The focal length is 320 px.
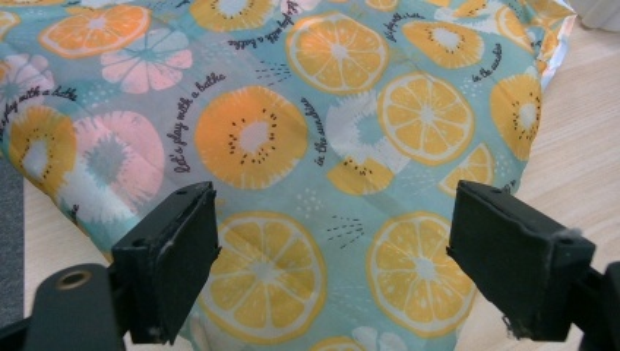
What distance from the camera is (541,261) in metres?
0.065

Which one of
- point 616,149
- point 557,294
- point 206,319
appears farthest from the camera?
point 616,149

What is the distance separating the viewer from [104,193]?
0.524 feet

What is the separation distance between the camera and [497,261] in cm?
7.9

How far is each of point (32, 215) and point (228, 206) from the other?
0.121m

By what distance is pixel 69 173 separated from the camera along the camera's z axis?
163 millimetres

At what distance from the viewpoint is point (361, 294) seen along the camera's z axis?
0.162 meters

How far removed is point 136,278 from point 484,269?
84 mm

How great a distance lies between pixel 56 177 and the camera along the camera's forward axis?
0.538 feet

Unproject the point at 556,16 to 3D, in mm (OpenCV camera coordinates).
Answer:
(226, -146, 289)

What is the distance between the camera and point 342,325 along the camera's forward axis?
0.516ft

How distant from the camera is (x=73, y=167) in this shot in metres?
0.163

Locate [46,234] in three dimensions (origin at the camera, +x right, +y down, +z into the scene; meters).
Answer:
(-0.151, 0.034, 0.180)

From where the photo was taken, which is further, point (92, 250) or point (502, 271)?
point (92, 250)

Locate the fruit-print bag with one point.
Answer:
[315,146]

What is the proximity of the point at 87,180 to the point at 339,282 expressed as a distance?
140mm

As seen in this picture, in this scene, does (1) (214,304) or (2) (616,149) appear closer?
(1) (214,304)
